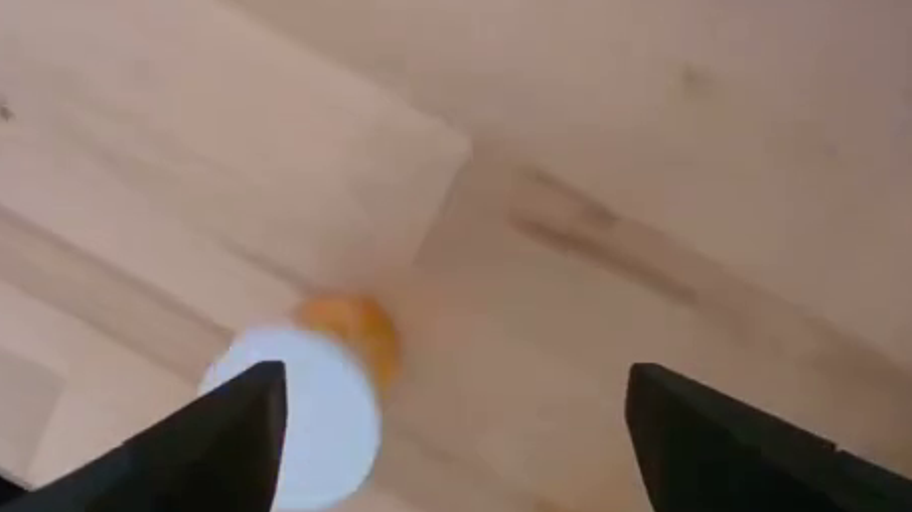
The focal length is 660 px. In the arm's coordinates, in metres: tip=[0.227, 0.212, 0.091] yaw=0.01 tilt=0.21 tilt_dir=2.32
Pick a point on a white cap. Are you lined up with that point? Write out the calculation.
White cap: at (311, 422)
Going straight down, the gripper lands at: (485, 262)
Error right in the picture ≈ -0.040 m
Error up in the picture ≈ -0.030 m
Picture right, in the arm's axes = (cos(yaw), sin(yaw)) = (cos(0.01), sin(0.01)) = (1.000, 0.010)
Picture up, in the arm's axes = (-sin(yaw), cos(yaw)) = (-0.010, 1.000)
Move = error right × picture right + error up × picture up = -0.040 × (1.000, 0.010) + (-0.030) × (-0.010, 1.000) = (-0.040, -0.030) m
New position = tip + move = (0.227, 0.212) + (-0.040, -0.030) = (0.187, 0.182) m
Distance to move = √((-0.040)² + (-0.030)²) = 0.050 m
Lined up (within 0.02 m)? 0.050 ≥ 0.02, so no
